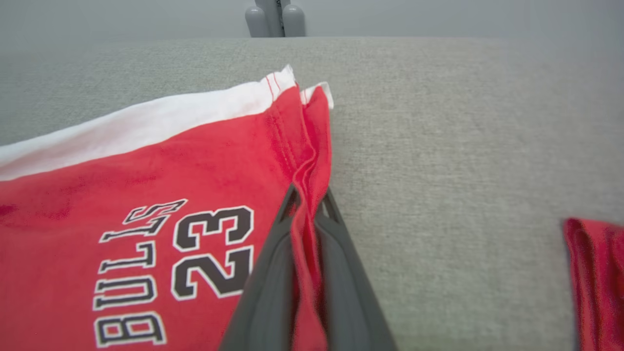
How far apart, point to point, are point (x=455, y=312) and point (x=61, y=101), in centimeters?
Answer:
27.9
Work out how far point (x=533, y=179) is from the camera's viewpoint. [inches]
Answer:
4.6
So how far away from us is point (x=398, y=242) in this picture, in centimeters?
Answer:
10.6
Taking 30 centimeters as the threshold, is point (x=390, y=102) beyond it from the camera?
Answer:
No
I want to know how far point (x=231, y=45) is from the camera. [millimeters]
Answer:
199
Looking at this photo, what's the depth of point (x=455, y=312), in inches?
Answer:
3.6
